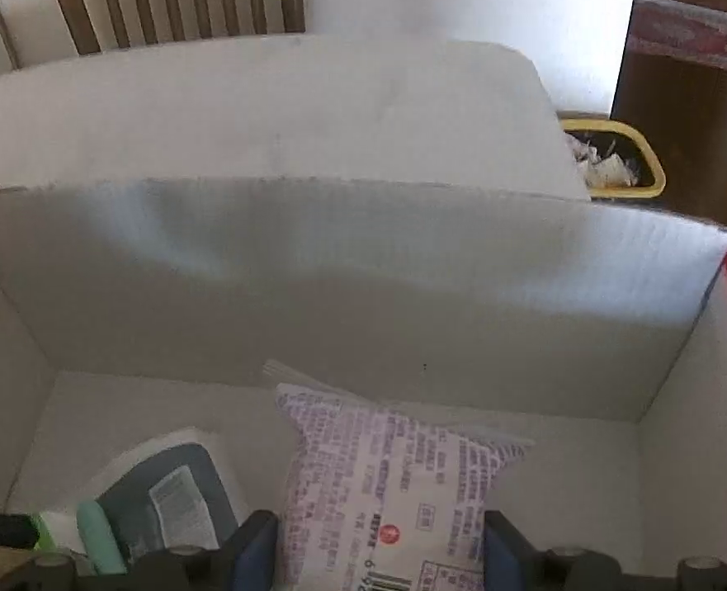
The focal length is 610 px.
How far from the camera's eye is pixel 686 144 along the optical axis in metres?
1.638

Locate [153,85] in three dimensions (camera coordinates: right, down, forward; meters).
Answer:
(-0.167, -0.173, 0.456)

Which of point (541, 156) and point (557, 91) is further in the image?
point (557, 91)

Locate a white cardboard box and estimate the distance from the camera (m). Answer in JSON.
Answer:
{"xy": [312, 279], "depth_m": 0.206}

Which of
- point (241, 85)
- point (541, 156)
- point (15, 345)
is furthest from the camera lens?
point (241, 85)

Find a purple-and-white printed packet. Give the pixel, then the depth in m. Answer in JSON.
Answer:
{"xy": [394, 502], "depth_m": 0.130}

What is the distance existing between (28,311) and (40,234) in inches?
2.05

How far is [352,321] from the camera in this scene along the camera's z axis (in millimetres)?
217

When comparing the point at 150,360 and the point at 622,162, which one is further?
the point at 622,162

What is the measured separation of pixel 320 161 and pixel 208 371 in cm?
16.3

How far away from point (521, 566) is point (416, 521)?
0.032m

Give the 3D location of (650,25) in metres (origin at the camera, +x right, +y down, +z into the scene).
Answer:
(1.147, -1.145, 2.151)

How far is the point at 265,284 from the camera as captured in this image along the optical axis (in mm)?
210

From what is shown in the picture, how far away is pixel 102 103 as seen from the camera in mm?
447

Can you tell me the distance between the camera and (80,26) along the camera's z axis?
97.7 centimetres

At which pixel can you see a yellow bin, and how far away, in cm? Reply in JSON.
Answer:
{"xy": [617, 163], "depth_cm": 114.6}

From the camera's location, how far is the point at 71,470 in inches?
9.34

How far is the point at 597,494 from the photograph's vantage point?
21.6cm

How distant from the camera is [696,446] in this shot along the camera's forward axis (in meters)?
0.168

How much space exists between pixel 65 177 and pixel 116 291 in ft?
0.695
